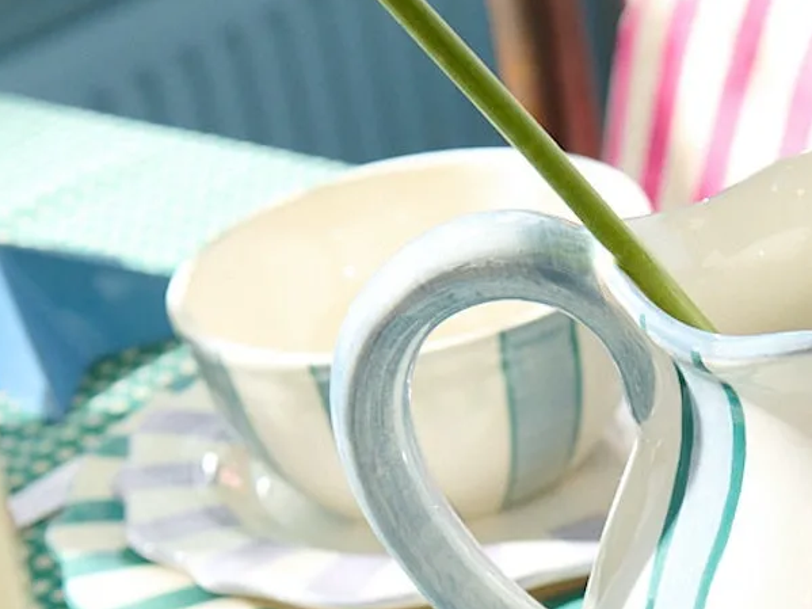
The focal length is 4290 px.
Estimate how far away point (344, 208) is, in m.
1.236
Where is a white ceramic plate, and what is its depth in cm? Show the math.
Location: (313, 544)
Endpoints: (124, 501), (597, 544)
Size in pixels = √((597 − 124)² + (544 − 501)²) = 475 px
Real size ≈ 13.1 cm
Depth = focal length × real size ÷ size in pixels = 4290 × 13.1 ÷ 475 = 118.3 cm
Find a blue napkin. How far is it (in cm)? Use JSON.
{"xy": [57, 320], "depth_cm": 134.8}
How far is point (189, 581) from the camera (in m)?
1.179
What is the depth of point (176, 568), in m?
1.185
